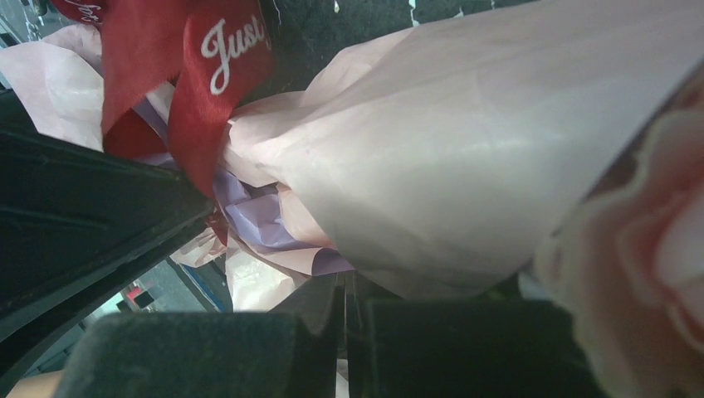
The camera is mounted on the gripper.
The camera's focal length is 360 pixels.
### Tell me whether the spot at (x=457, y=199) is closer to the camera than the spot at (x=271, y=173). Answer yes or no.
yes

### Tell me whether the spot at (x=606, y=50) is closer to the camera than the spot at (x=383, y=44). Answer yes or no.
yes

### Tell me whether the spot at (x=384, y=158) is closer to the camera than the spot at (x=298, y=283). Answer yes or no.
yes

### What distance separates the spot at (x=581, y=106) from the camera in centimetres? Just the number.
5.5

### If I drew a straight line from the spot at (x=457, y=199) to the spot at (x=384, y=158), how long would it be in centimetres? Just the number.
1.6

